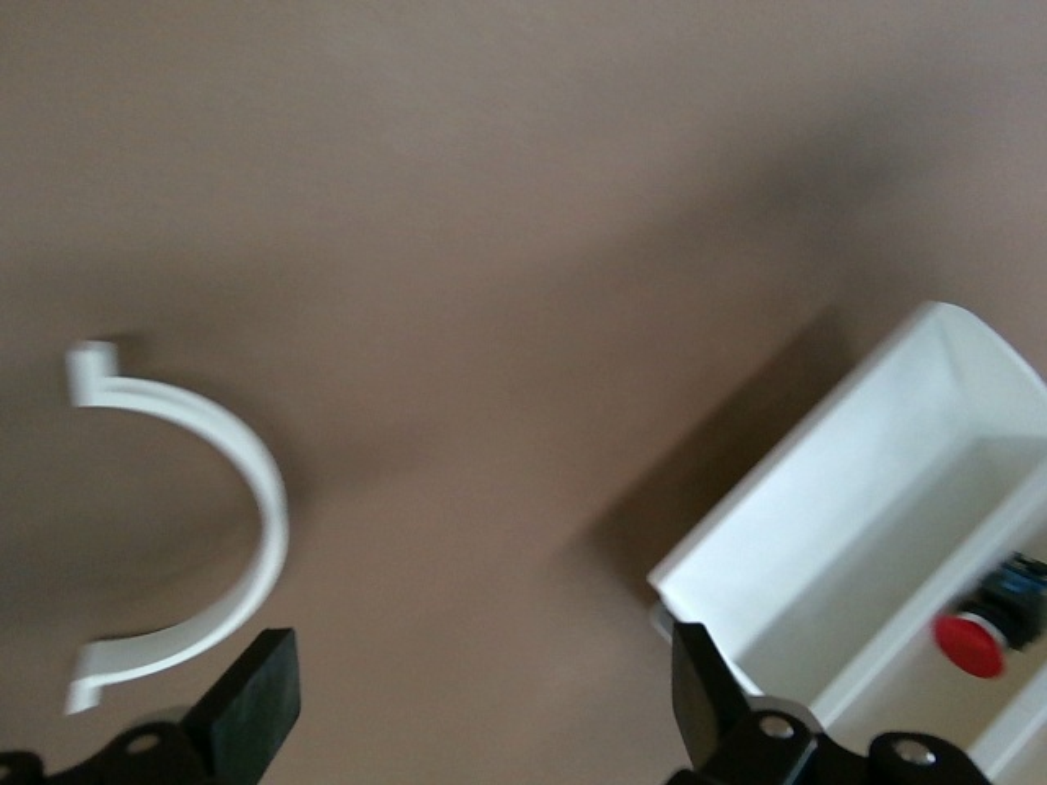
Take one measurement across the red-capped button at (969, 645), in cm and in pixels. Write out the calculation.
Physical size: about 3.1 cm
Edges: (953, 662), (990, 625)
Size in the image = sqrt((990 - 953)^2 + (662 - 625)^2) = 52 px
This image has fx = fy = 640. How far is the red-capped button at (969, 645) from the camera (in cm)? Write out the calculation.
Depth = focal length * physical size / size in the image = 640 * 3.1 / 52 = 38.2 cm
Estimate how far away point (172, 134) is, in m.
0.285
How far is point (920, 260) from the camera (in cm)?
49.4
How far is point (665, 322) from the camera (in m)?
0.420
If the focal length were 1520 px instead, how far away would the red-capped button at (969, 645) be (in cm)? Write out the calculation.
Depth = focal length * physical size / size in the image = 1520 * 3.1 / 52 = 90.6 cm
